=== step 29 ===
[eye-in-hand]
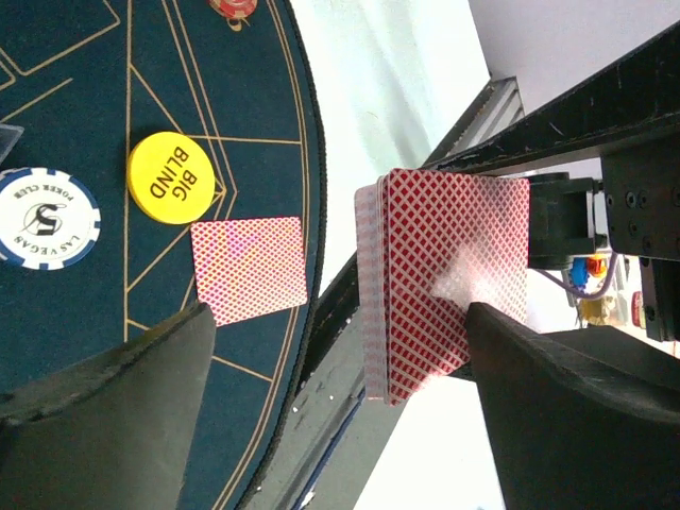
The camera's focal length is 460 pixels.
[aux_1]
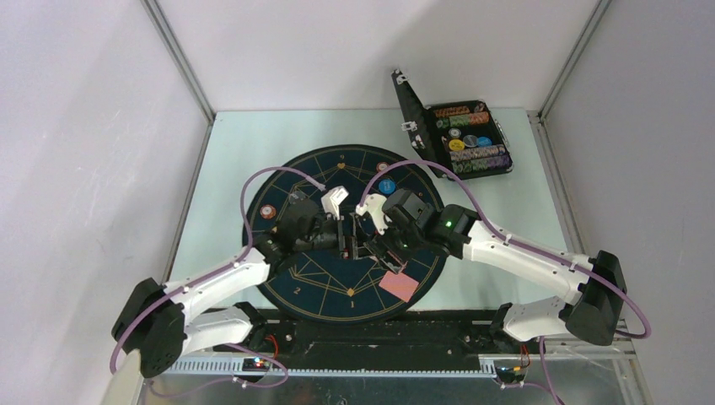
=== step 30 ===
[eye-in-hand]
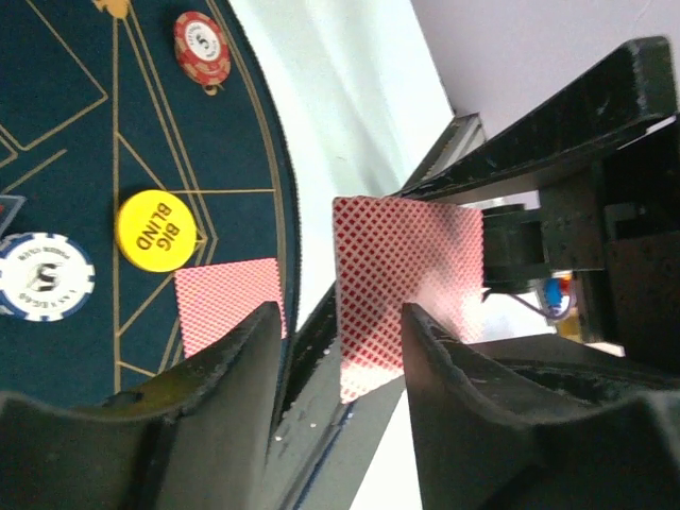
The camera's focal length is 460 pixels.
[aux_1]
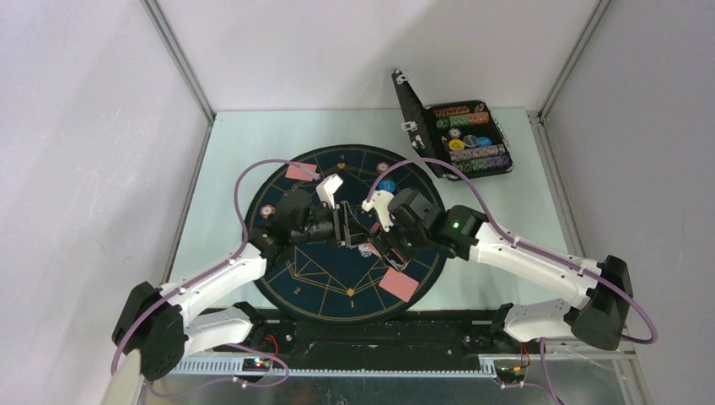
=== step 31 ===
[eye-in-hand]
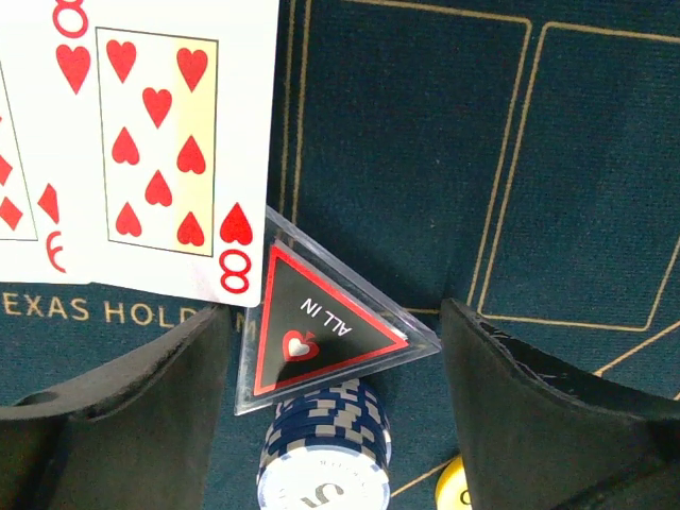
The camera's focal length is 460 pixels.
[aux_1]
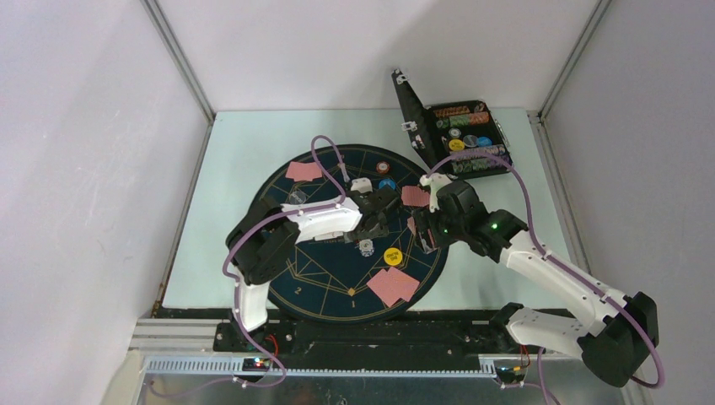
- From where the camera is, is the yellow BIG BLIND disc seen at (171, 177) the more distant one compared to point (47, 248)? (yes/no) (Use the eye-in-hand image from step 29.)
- Yes.
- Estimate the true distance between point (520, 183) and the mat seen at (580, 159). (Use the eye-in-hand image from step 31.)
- About 0.7in.
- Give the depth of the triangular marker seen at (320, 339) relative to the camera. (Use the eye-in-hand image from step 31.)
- About 5.6in.
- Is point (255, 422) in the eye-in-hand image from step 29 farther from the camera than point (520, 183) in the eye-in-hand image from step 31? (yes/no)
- Yes.
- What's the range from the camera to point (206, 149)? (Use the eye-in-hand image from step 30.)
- About 12.5in.
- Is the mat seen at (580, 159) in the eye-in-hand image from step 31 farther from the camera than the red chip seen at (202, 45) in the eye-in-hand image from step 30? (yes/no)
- No.
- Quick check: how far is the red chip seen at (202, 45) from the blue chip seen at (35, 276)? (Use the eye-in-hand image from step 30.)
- About 7.6in.
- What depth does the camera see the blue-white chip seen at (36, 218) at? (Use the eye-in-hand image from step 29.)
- About 6.9in.
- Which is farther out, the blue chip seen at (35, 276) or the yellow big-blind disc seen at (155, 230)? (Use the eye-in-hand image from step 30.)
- The yellow big-blind disc.
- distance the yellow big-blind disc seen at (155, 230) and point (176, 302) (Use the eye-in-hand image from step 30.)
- About 1.9in.
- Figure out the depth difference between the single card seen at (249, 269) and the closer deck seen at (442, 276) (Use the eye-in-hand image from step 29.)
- About 6.2in.
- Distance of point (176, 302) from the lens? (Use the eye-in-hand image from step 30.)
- About 11.4in.
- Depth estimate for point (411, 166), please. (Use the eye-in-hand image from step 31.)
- About 5.3in.
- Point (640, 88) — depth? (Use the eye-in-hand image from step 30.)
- About 4.4in.
